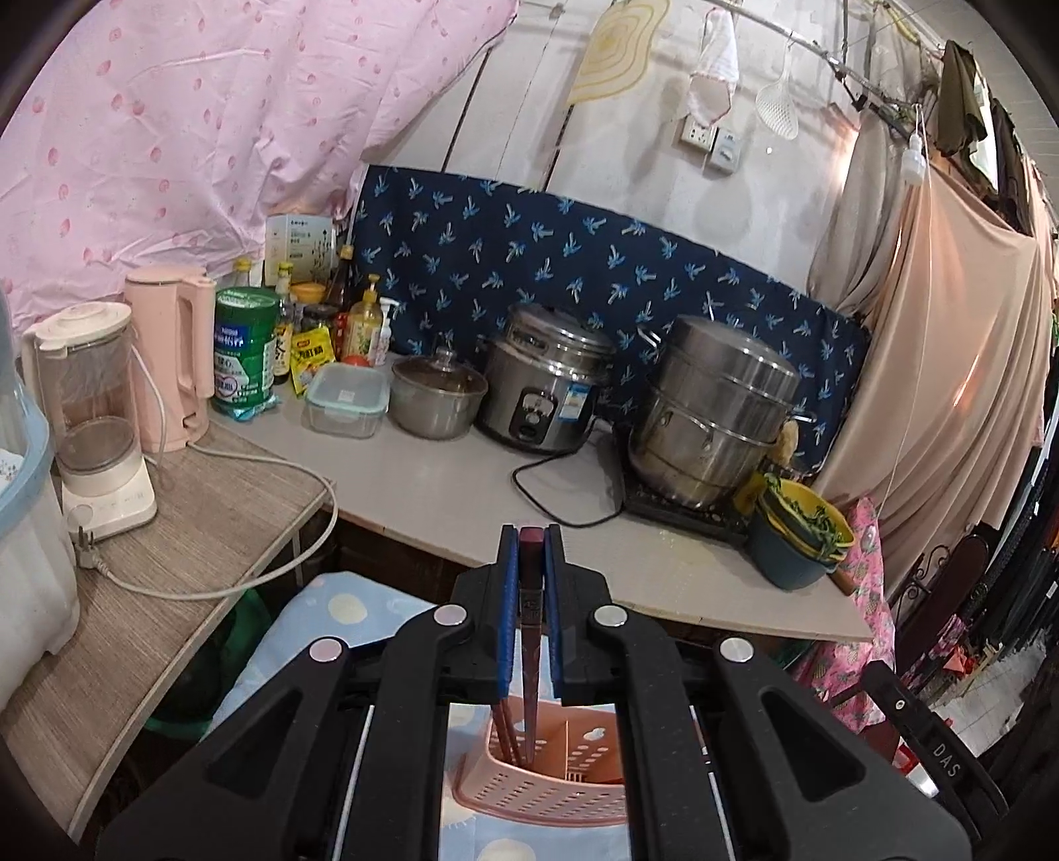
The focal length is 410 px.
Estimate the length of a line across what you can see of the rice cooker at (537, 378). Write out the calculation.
Physical size ≈ 22.9 cm
Edges: (486, 361), (597, 398)
Size in pixels = √((597 − 486)² + (398 − 361)²) = 117 px
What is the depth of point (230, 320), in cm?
48.9
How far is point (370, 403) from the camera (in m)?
0.655
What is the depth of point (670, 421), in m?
0.684
